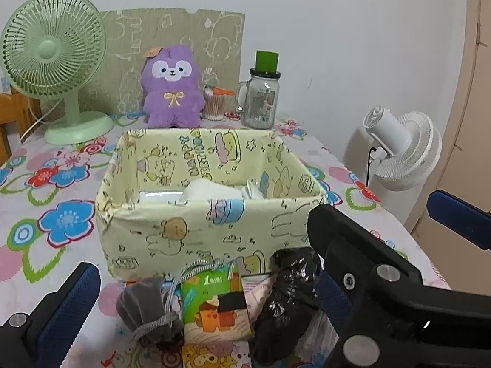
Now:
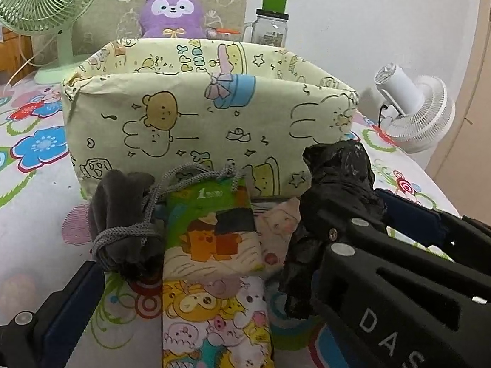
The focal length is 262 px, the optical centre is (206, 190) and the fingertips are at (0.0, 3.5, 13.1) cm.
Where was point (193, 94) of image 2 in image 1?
[197, 217]
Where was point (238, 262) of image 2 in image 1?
[235, 331]
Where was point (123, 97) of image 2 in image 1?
[147, 221]
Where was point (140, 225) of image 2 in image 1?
[166, 316]
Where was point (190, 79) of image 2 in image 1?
[195, 207]
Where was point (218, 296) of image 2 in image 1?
[219, 355]
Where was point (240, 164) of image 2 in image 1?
[234, 256]
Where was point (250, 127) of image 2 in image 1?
[240, 233]
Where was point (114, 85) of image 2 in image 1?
[140, 213]
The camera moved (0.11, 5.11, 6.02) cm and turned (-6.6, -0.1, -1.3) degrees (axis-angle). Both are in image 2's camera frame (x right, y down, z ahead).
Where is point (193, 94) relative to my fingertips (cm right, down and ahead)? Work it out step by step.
In image 1: (197, 217)
Lens distortion: small
With the camera's turn undone = (197, 217) rotated by (6.6, 0.1, 1.3) degrees = (197, 187)
Disparity in y = 187 - 94 = 93 px
Pixels from centre = 187 - 190 = -3 px
Depth = (focal length · move down - pixels from centre · move ahead) / disparity = (262 · 5.11 - (-3) · 6.02) / 93 = (1338.82 - (-18.06)) / 93 = 1356.88 / 93 = 14.6 cm
Right of the camera ≈ -0.8 cm
Down from the camera ≈ -5.6 cm
Offset = (right, down, depth) - fingertips = (-0.8, -5.6, 14.6) - (0.0, 3.5, 13.1) = (-0.8, -9.1, 1.5) cm
Between the fingers? no
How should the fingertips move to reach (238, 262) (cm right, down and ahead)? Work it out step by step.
In image 1: (235, 331)
Lens distortion: too large to triangulate
Depth ≈ 13.1 cm
Right of the camera = (x - centre x) · depth / focal length = (238 - 206) · 13.1 / 262 = 1.6 cm
Down from the camera = (y - centre y) · depth / focal length = (262 - 190) · 13.1 / 262 = 3.6 cm
Offset = (right, down, depth) - fingertips = (1.6, 3.6, 13.1) - (0.0, 3.5, 13.1) = (1.6, 0.1, 0.0) cm
Between the fingers? yes
